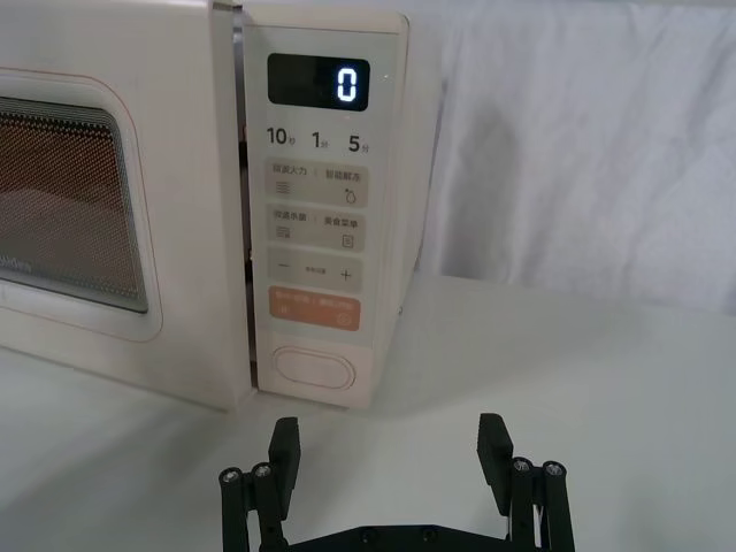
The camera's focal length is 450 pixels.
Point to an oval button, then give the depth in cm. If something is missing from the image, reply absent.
<314, 367>, 30.4cm
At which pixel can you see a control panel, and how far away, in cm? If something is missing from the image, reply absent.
<316, 207>, 25.3cm
